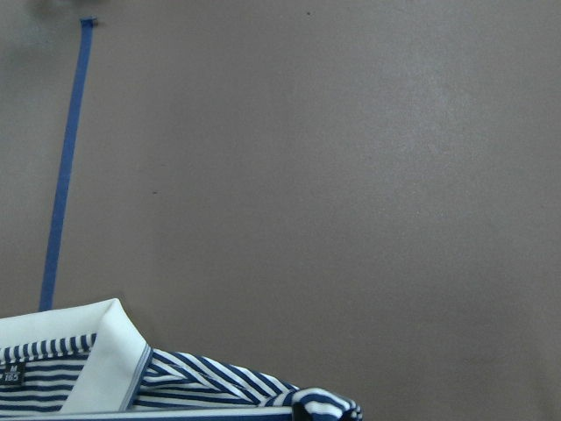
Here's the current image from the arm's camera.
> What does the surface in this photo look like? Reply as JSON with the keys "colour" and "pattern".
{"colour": "greyish brown", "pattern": "plain"}
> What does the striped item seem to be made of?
Fabric
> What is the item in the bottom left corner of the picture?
A striped garment
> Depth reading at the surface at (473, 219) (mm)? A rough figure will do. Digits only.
248
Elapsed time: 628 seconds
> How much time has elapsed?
The elapsed time is 628 seconds.
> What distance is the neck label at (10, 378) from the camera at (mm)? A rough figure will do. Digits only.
258
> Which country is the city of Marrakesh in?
Marrakesh is in Morocco.
